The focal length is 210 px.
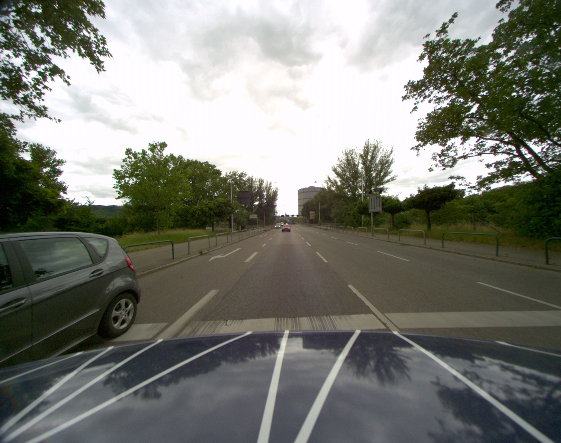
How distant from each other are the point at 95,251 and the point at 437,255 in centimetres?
1320

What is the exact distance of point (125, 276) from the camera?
341cm

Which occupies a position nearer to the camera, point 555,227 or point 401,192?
point 555,227

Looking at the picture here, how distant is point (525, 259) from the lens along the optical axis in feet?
26.7

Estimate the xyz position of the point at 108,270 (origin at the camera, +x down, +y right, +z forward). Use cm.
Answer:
(73, -251, 318)

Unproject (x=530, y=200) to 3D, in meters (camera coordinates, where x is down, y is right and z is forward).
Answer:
(-1.07, 12.66, 10.23)

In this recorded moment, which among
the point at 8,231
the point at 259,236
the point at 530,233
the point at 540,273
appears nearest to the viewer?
the point at 540,273

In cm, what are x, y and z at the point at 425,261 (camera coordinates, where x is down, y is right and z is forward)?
(174, 629, 886)

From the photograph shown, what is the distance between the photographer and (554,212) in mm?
9110

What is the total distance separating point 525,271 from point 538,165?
24.5ft

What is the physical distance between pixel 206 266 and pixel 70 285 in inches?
264

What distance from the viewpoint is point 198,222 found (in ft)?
91.2

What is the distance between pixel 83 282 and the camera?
273cm

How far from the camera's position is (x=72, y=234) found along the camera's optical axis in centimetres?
5238

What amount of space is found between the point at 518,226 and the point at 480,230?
2.67 meters

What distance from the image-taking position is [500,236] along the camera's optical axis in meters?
12.0

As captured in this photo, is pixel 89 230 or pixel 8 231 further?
pixel 89 230

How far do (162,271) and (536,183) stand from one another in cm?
1780

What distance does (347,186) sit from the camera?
144 feet

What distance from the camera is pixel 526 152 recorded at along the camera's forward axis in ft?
33.8

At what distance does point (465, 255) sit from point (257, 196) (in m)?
71.9

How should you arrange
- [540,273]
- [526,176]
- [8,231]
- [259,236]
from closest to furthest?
[540,273] < [8,231] < [526,176] < [259,236]

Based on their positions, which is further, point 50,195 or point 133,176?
point 133,176
